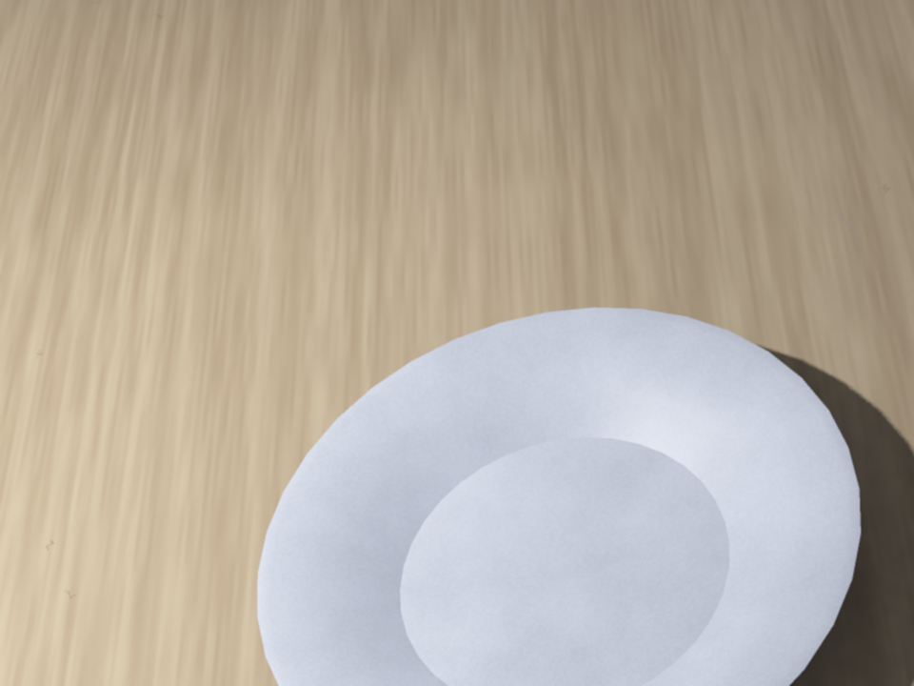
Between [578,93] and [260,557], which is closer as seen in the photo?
[260,557]

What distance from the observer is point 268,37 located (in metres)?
0.673

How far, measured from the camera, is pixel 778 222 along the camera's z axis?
551 mm

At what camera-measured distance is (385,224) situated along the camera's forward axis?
59.3 cm

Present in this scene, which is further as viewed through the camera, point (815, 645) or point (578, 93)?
point (578, 93)

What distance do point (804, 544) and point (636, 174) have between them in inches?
6.16

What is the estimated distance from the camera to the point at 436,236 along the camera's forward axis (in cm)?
58.3

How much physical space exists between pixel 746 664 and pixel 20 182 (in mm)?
323

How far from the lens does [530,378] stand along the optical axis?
1.699 feet

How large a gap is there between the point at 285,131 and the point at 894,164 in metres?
0.196

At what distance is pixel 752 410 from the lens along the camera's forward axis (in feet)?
1.605

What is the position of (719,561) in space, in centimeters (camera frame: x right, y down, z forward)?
(6.2, 5.2, 47.3)

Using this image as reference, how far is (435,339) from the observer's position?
1.818 ft

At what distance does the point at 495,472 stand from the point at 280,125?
178 millimetres

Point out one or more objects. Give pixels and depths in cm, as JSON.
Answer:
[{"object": "plate", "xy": [566, 515], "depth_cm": 49.4}]

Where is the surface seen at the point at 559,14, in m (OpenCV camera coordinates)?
(0.033, -0.106, 0.640)

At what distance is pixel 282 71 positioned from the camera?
2.158ft

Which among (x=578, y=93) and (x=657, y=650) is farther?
(x=578, y=93)
